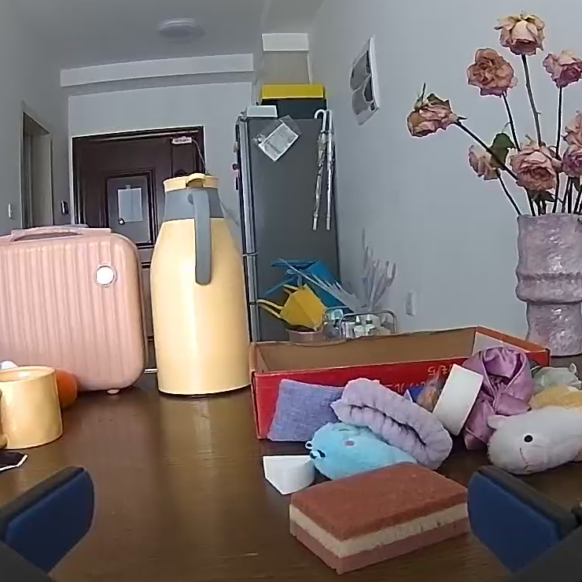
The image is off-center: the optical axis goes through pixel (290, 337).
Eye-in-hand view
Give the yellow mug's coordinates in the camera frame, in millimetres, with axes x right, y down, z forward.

-281, 79, 576

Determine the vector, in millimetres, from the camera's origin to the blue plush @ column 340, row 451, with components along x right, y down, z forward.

44, 95, 445

